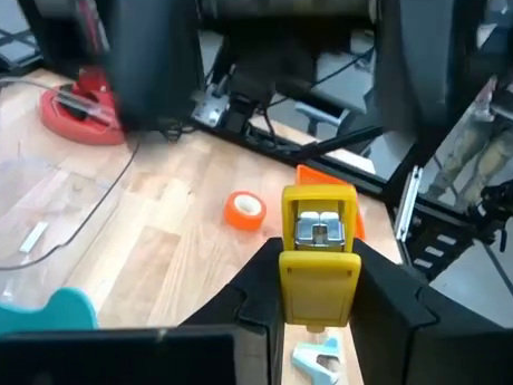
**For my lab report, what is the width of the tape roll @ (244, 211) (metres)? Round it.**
That'd be about 0.06 m.

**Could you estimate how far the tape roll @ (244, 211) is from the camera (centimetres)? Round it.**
53 cm.

